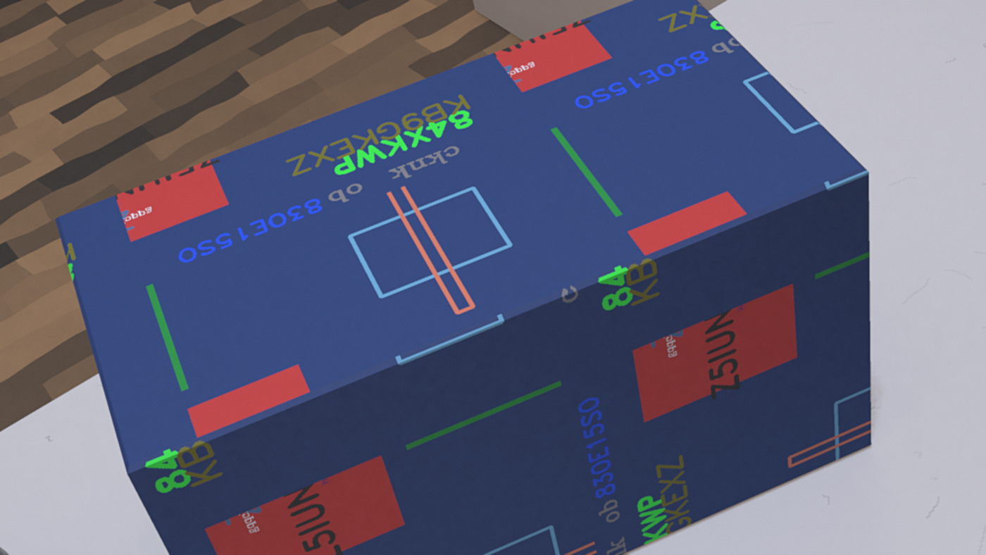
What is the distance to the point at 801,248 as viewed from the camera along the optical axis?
0.259 meters

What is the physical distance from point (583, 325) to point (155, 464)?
7.1cm

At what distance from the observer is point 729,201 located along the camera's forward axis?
0.830ft

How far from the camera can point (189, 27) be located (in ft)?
6.044

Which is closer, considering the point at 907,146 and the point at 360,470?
the point at 360,470

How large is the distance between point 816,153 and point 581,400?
0.057 m

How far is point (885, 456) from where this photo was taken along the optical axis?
0.980 feet

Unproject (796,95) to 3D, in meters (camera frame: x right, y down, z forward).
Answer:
(0.076, -0.045, 0.384)

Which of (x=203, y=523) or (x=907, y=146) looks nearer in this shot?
(x=203, y=523)

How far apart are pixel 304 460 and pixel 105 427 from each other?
0.365 feet

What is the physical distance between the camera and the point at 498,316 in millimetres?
243

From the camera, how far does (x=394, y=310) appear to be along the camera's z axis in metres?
0.248

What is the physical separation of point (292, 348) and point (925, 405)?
133 millimetres

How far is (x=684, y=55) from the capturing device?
284 mm

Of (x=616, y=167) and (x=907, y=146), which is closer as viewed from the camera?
(x=616, y=167)

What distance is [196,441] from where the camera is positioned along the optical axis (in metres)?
0.235

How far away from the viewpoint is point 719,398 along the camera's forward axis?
0.900ft

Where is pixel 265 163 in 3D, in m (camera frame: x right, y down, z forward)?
(-0.042, -0.021, 0.282)

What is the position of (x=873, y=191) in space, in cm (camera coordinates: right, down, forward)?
(8.8, -2.0, 35.4)

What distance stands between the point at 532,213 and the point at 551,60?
0.143 feet

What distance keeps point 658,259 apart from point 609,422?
3.5cm
